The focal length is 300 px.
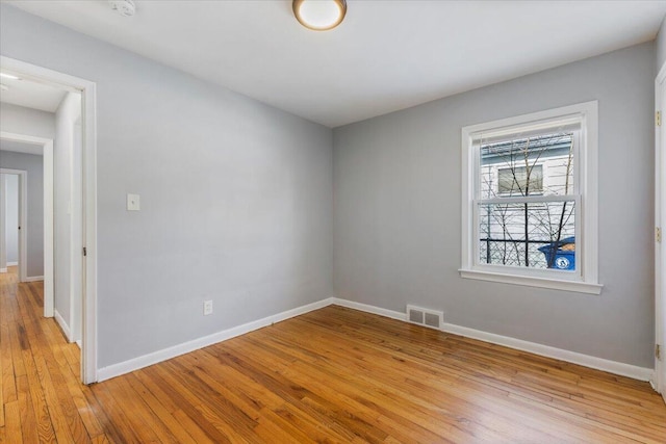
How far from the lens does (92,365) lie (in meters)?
2.13

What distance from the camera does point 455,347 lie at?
9.05 ft

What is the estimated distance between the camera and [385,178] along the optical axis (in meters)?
3.67

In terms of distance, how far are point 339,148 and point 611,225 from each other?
2.96 m

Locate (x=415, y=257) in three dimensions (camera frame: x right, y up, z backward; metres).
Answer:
(0.94, -0.40, -3.42)

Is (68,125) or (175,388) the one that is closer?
(175,388)

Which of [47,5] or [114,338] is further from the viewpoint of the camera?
[114,338]

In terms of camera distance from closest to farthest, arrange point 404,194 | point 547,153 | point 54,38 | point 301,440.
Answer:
point 301,440, point 54,38, point 547,153, point 404,194

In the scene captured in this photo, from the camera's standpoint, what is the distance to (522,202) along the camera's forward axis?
2.78 metres

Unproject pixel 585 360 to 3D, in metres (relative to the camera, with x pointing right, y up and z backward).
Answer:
(2.02, -1.11, -2.40)

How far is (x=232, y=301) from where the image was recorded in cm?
304

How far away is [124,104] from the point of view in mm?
2305

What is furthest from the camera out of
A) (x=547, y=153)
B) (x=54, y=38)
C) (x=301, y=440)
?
(x=547, y=153)

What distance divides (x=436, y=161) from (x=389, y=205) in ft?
2.43

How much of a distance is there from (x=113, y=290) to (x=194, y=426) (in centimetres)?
120

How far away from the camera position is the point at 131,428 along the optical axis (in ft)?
5.54

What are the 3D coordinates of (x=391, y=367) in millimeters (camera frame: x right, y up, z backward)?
(469, -1161, -2395)

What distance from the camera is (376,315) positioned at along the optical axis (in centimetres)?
372

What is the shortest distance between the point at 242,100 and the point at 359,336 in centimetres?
272

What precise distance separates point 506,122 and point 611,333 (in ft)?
6.27

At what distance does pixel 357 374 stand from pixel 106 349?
1871 millimetres

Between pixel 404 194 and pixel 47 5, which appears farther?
pixel 404 194

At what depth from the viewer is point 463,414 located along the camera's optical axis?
182 centimetres
